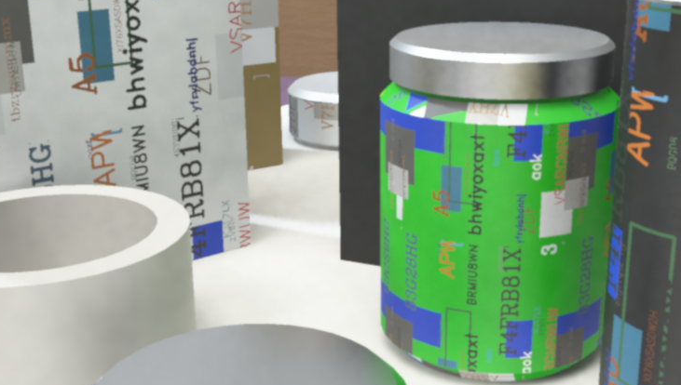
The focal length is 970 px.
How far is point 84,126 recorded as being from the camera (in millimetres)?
378

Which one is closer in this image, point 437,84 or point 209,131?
point 437,84

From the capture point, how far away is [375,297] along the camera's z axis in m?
0.385

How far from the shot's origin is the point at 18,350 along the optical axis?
0.284m

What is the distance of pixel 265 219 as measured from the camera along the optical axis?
18.67 inches

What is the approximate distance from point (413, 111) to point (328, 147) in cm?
29.2

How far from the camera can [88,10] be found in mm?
368

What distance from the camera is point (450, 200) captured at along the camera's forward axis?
299 millimetres

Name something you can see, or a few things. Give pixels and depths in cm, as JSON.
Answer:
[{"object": "jar", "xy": [497, 196], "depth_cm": 29.3}]

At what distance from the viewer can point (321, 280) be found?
1.318ft

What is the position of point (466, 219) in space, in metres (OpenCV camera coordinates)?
(0.039, 0.008, 0.298)

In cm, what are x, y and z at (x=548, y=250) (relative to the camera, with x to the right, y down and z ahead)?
(6.4, 1.8, 30.0)

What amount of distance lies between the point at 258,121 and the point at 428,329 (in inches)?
10.19

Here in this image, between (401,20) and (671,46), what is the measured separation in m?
0.164

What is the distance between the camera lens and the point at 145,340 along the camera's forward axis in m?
0.303

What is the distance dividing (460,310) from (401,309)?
0.96 inches

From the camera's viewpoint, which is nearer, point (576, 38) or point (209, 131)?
point (576, 38)
